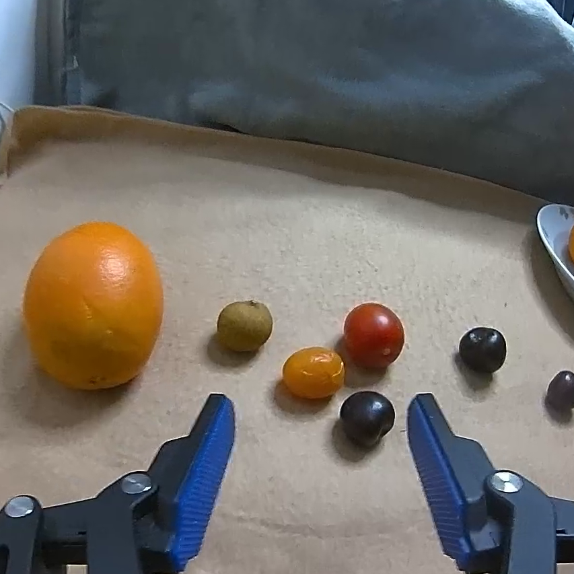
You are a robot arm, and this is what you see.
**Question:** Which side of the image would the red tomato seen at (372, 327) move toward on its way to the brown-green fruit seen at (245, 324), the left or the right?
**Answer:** left

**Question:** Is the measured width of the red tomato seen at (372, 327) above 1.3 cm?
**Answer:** Yes.

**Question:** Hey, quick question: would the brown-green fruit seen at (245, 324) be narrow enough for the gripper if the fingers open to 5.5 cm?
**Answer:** Yes.

